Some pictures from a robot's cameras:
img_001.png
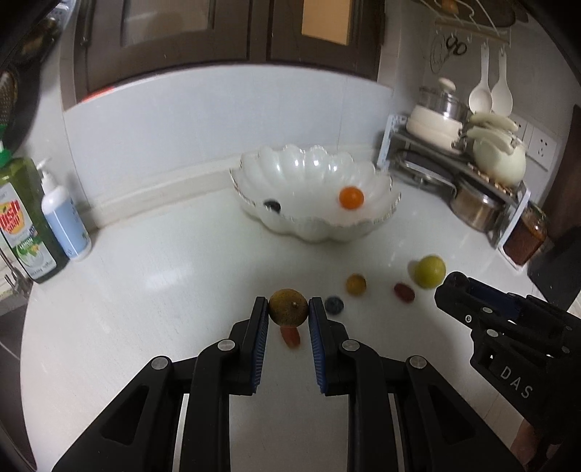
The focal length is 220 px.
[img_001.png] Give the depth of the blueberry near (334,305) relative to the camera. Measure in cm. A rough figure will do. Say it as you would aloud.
Twenty-four centimetres
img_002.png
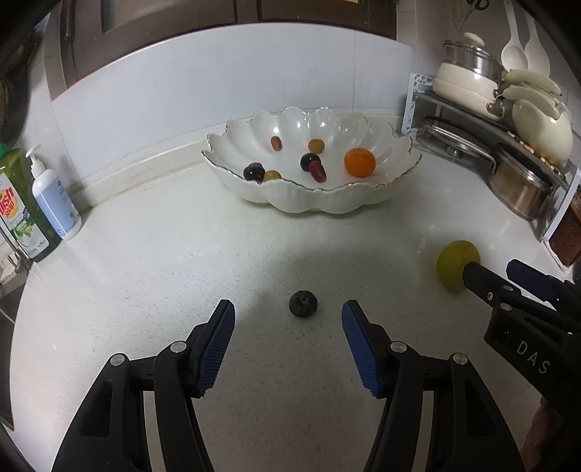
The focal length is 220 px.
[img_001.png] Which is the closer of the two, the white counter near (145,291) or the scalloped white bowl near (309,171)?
The white counter
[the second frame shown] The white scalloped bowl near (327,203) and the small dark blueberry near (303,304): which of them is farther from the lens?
The white scalloped bowl
